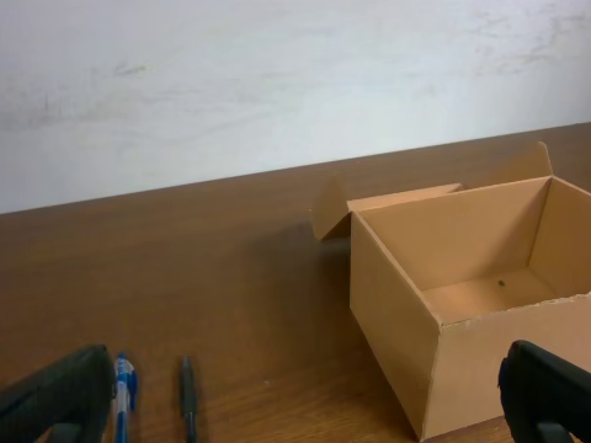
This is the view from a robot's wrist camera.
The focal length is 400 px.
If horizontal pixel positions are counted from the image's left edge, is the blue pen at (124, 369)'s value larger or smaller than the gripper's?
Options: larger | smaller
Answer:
smaller
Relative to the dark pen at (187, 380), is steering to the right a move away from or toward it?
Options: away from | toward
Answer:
away from
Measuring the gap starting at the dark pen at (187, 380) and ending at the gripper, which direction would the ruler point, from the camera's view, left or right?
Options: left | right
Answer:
right
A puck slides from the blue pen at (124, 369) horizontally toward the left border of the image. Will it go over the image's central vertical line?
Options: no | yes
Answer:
no
